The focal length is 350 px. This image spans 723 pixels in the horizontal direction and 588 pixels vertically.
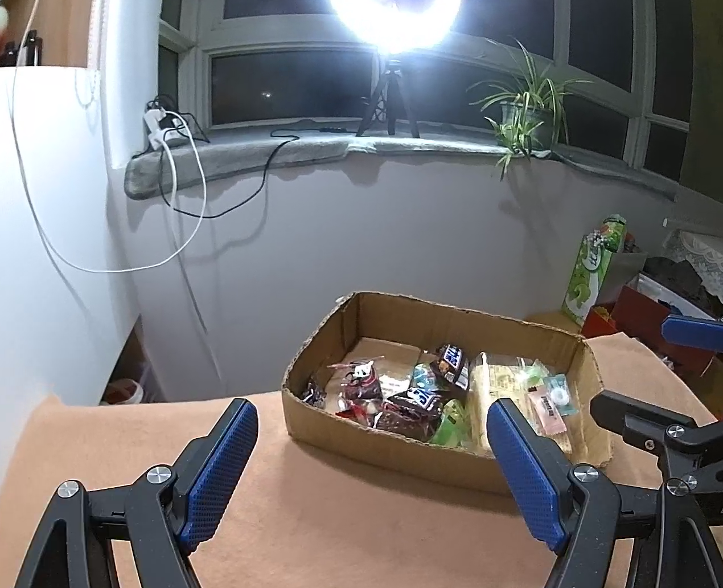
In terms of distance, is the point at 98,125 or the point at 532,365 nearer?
the point at 532,365

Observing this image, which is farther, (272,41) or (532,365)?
(272,41)

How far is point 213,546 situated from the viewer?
186mm

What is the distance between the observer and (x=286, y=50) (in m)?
1.093

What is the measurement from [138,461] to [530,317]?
0.962 m

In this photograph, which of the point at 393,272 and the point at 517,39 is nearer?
the point at 393,272

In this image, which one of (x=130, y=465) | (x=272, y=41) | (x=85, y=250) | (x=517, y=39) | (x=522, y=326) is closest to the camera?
(x=130, y=465)

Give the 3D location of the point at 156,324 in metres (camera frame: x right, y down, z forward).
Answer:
(-0.458, 0.063, 0.685)

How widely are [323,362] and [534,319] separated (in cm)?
77.7

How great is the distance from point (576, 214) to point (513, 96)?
345mm

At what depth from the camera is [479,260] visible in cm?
78.1

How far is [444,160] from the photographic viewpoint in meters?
0.649

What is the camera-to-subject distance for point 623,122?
1453 mm

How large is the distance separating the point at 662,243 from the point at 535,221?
2.206 ft

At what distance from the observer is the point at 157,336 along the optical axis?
2.293 ft

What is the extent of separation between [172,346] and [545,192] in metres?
0.945

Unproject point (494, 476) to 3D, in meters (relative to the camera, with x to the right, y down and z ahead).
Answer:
(0.094, 0.128, 0.210)

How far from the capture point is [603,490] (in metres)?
0.060

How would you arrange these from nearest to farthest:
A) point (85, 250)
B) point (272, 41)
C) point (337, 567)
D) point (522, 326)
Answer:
point (337, 567) → point (522, 326) → point (85, 250) → point (272, 41)

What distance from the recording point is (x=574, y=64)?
123.5cm

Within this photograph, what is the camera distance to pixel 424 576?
0.578 ft

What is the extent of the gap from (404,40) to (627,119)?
1.819 meters

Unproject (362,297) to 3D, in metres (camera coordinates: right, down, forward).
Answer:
(0.002, 0.004, 0.379)
